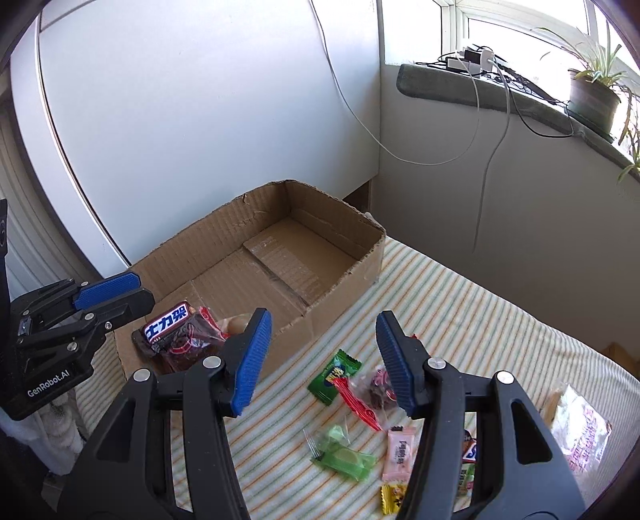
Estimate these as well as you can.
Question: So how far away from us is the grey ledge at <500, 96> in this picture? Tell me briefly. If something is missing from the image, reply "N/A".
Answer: Roughly 306 millimetres.

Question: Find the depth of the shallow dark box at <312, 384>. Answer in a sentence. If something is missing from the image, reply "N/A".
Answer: N/A

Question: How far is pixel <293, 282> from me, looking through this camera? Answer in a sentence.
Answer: The depth is 254 millimetres.

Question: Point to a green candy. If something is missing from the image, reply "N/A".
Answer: <346, 457>

